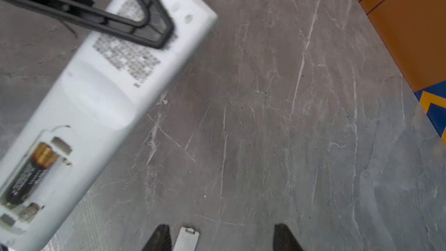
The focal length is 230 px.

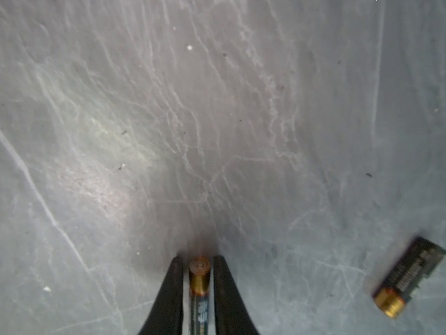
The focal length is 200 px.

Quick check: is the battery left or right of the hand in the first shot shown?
left
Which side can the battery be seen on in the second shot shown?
right
